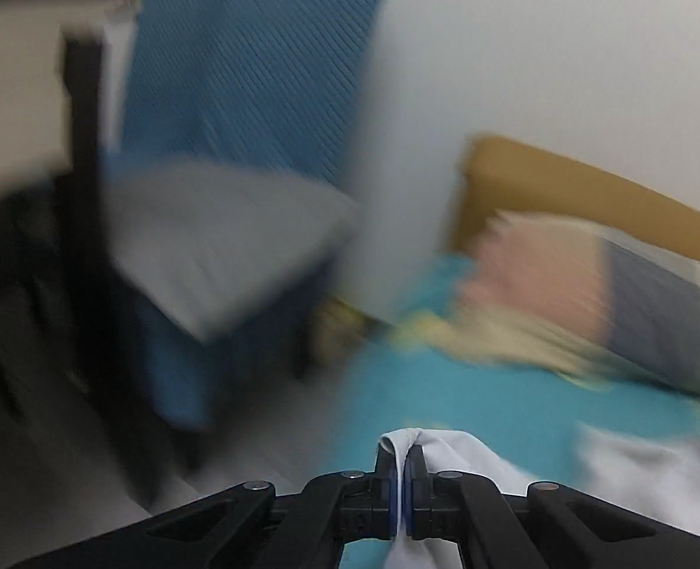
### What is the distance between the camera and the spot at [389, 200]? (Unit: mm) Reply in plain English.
The estimated depth of the spot at [389, 200] from the camera is 951 millimetres.

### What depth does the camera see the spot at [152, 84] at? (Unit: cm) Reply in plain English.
The z-distance from the camera to the spot at [152, 84] is 93.9 centimetres.

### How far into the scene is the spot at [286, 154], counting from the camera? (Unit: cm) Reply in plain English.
The estimated depth of the spot at [286, 154] from the camera is 75.2 centimetres.

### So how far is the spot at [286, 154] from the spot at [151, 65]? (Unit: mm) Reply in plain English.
The spot at [286, 154] and the spot at [151, 65] sit about 546 millimetres from each other.

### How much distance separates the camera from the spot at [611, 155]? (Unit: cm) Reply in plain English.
The camera is separated from the spot at [611, 155] by 72.5 centimetres.

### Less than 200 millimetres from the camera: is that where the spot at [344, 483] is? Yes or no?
Yes.

